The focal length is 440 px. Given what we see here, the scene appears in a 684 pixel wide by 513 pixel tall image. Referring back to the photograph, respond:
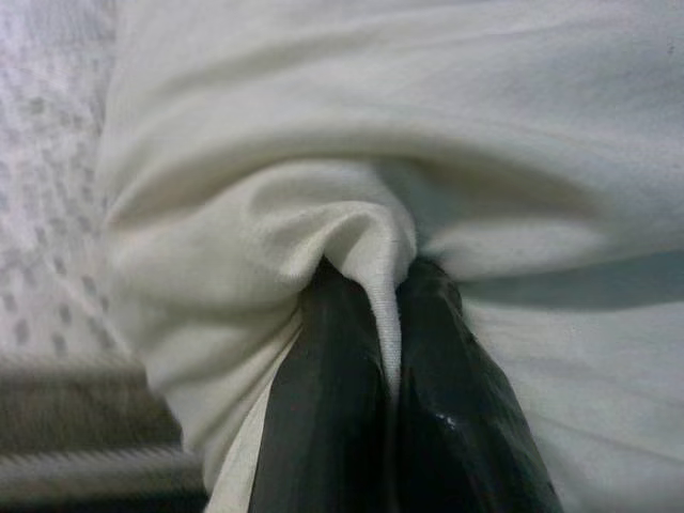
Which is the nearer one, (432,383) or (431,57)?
(432,383)

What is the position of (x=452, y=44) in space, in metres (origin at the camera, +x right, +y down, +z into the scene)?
(0.021, -0.041, 0.083)

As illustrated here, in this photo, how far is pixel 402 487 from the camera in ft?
0.206

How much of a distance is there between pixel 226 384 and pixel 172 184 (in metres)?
0.049

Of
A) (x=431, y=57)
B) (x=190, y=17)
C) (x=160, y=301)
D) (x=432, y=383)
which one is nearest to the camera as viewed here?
(x=432, y=383)

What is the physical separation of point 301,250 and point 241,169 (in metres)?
0.024

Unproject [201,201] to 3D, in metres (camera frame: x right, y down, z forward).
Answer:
(-0.032, -0.012, 0.098)

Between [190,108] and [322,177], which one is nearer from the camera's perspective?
[322,177]

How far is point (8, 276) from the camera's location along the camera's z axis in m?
0.249

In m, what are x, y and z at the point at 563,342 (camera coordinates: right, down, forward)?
(0.043, 0.017, 0.082)

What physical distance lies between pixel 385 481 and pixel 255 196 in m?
0.053

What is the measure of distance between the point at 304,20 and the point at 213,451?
4.17 inches

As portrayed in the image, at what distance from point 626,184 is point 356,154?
1.77 inches

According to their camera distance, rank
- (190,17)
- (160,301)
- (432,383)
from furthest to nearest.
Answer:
1. (190,17)
2. (160,301)
3. (432,383)

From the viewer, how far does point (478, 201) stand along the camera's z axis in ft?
0.263

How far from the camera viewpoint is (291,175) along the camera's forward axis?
8.0 centimetres

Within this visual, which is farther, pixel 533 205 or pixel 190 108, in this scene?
pixel 190 108

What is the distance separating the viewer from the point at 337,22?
9.8 centimetres

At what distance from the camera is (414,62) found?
84 millimetres

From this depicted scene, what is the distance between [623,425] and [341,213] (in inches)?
2.38

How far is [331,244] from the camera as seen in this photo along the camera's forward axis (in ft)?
0.245

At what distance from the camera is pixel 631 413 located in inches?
2.92

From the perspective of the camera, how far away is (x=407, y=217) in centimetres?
8.0
